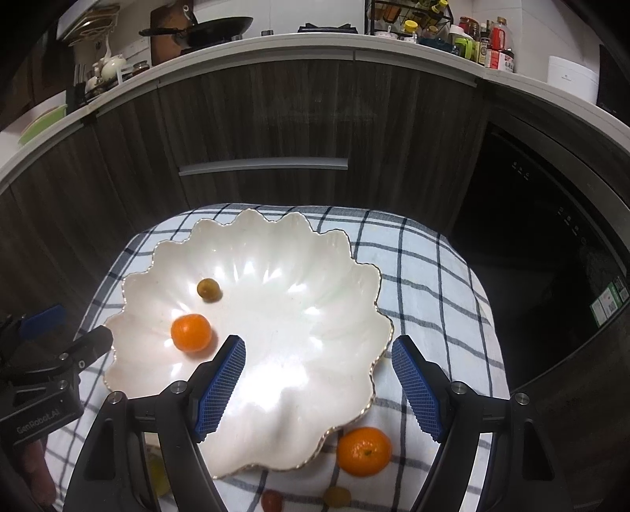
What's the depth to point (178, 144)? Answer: approx. 622 mm
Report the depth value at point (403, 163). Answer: approx. 657 mm
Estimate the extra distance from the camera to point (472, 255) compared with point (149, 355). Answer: approx. 450 mm
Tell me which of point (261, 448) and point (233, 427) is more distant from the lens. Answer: point (233, 427)
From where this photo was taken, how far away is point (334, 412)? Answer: approx. 165 mm
